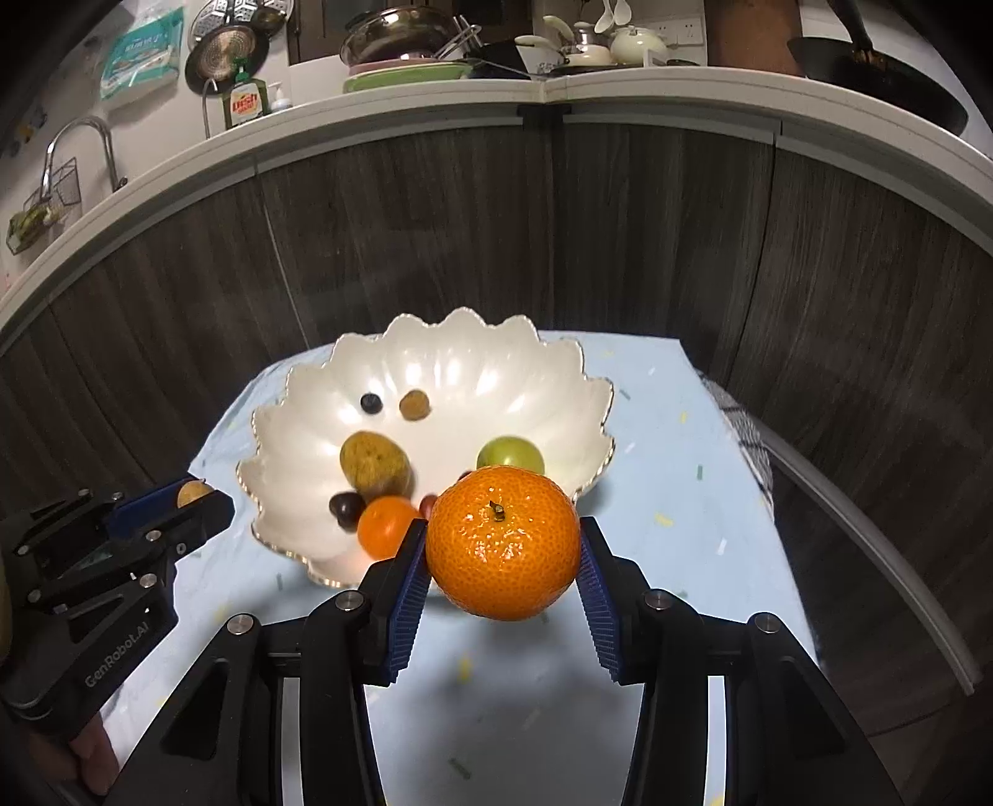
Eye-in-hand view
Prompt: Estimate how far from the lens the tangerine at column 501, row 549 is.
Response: I'd say 3.5 inches.

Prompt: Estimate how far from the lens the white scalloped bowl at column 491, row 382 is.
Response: I'd say 14.1 inches.

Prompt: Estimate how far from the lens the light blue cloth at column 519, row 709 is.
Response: I'd say 6.7 inches.

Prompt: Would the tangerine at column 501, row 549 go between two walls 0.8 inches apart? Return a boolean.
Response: False

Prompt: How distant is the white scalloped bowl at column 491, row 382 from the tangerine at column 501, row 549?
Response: The distance is about 10.9 inches.

